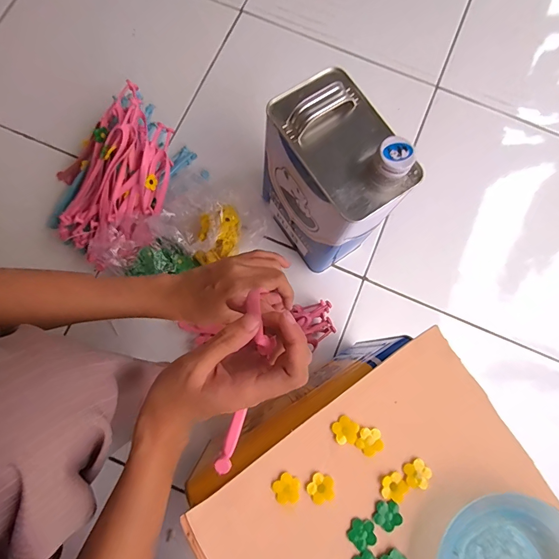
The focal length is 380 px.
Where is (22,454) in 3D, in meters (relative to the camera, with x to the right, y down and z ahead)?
(-0.142, 0.096, 0.208)

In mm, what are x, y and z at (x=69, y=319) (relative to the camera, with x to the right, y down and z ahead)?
(-183, 34, 327)

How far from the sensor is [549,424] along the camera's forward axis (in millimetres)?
636

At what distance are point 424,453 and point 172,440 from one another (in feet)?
0.725

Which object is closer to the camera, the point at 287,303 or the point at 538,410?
the point at 287,303

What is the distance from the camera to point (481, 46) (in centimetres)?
73.0

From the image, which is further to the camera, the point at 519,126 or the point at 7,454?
the point at 519,126

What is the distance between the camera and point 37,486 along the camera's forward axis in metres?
0.216

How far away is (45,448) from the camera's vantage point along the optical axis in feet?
0.706

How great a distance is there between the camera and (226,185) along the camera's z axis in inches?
24.53

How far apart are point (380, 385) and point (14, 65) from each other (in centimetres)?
84.2

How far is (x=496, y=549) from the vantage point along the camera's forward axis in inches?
12.78

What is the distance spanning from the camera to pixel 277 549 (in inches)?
12.61

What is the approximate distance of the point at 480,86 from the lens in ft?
2.315

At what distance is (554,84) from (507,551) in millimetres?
794

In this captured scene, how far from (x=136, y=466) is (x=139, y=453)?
0.035ft

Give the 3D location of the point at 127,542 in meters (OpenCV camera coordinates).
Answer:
(-0.105, 0.182, 0.264)

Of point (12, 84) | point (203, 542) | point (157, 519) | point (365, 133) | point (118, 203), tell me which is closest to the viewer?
point (157, 519)

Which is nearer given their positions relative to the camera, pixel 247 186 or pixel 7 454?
pixel 7 454

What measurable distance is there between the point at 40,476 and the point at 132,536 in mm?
90

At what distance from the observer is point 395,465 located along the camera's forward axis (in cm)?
33.8

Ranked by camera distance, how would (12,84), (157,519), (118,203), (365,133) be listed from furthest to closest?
(12,84)
(118,203)
(365,133)
(157,519)

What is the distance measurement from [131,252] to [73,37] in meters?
0.517
